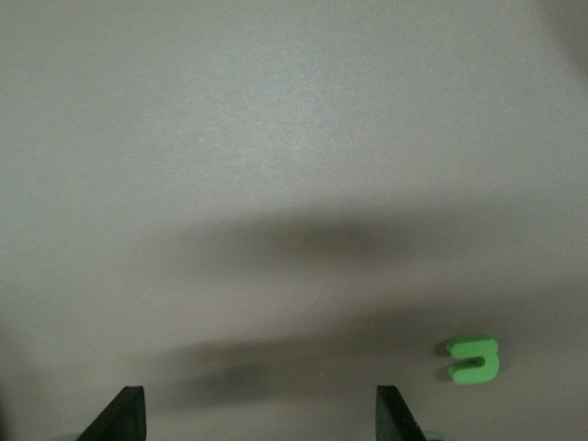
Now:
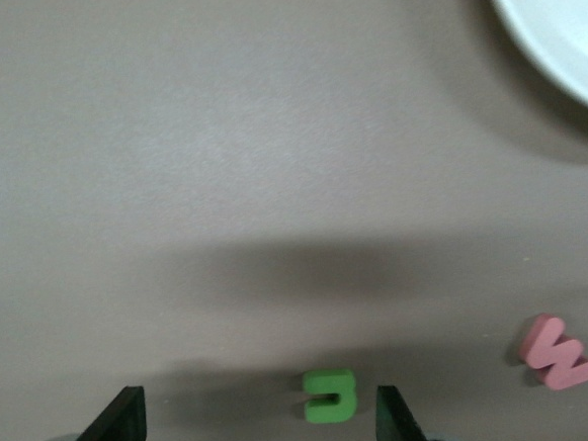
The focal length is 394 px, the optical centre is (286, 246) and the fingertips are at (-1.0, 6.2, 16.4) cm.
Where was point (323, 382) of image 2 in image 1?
[468, 348]
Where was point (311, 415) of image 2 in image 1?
[456, 377]
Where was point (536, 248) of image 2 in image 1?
out of view
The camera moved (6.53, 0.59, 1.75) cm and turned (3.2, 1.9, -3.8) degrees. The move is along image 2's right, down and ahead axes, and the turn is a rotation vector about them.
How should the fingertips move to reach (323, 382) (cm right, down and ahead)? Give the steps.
In image 1: (468, 348)
Lens distortion: small
With the camera's turn undone = (468, 348) rotated by (-3.2, -1.9, 3.8) degrees = (447, 382)
Disparity in x = 447 - 323 = 124 px
Pixels from centre = 447 - 286 = 161 px
Depth = (focal length * move right - pixels from centre * move ahead) / disparity = (394 * 6.53 - 161 * 1.75) / 124 = (2572.82 - 281.75) / 124 = 2291.07 / 124 = 18.5 cm
Right of the camera = (x - centre x) * depth / focal length = (323 - 286) * 18.5 / 394 = 1.7 cm
Down from the camera = (y - centre y) * depth / focal length = (382 - 246) * 18.5 / 394 = 6.4 cm
From the fingertips = (right, down, depth) - fingertips = (1.7, 6.4, 18.5) - (-1.0, 6.2, 16.4) = (2.7, 0.2, 2.1) cm
Is that point where the fingertips would close? no
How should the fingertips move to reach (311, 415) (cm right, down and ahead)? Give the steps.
In image 1: (456, 377)
Lens distortion: small
With the camera's turn undone = (456, 377) rotated by (-3.2, -1.9, 3.8) degrees = (434, 411)
Disparity in x = 434 - 311 = 123 px
Pixels from centre = 434 - 286 = 148 px
Depth = (focal length * move right - pixels from centre * move ahead) / disparity = (394 * 6.53 - 148 * 1.75) / 123 = (2572.82 - 259) / 123 = 2313.82 / 123 = 18.8 cm
Right of the camera = (x - centre x) * depth / focal length = (311 - 286) * 18.8 / 394 = 1.2 cm
Down from the camera = (y - centre y) * depth / focal length = (415 - 246) * 18.8 / 394 = 8.1 cm
From the fingertips = (right, down, depth) - fingertips = (1.2, 8.1, 18.8) - (-1.0, 6.2, 16.4) = (2.2, 1.9, 2.4) cm
Is that point where the fingertips would close? no
